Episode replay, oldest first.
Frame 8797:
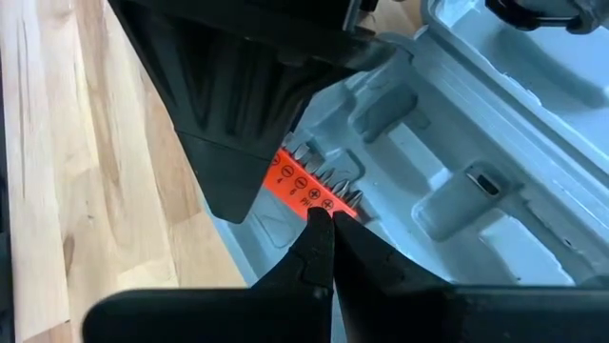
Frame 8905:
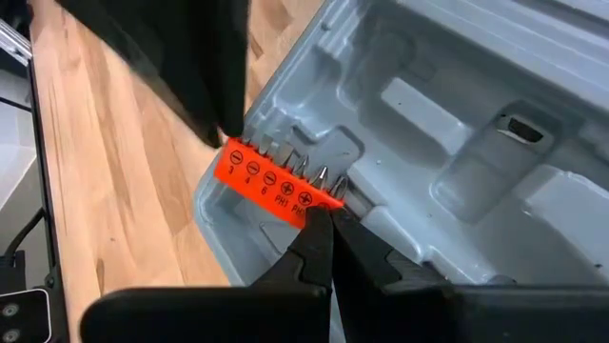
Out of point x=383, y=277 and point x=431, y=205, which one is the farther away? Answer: point x=431, y=205
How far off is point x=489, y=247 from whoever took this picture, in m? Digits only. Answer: 0.088
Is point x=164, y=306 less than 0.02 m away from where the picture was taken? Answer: no
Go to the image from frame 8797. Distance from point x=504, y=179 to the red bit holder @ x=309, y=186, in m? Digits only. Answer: 0.078
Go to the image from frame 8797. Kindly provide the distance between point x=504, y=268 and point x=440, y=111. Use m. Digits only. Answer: 0.069
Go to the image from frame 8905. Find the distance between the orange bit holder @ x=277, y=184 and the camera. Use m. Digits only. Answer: 0.111
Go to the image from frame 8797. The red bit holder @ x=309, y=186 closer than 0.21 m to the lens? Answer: yes
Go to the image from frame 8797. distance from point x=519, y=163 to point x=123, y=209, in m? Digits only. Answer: 0.215
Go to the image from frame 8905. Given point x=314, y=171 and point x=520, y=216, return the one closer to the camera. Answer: point x=520, y=216
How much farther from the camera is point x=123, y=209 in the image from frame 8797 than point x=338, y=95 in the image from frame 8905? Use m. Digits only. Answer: 0.083
